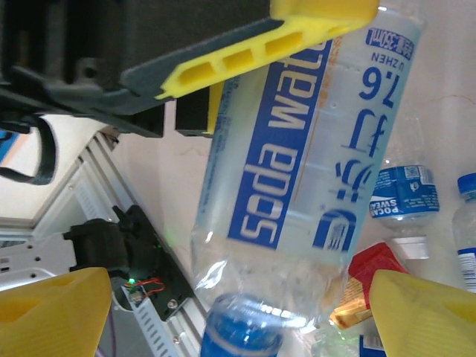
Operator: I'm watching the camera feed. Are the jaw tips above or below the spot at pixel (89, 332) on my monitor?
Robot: above
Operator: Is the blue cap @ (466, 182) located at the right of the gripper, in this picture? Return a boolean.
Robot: true
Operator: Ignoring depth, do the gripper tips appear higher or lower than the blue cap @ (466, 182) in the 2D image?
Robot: lower
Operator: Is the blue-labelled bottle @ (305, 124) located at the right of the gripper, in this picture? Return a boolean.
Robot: true
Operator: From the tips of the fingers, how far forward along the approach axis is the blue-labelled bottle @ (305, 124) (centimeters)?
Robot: 1.5 cm
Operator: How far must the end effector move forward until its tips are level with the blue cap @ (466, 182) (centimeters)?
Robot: 17.9 cm
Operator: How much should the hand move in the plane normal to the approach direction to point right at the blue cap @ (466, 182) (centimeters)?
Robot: 21.7 cm to the right, then 5.6 cm down
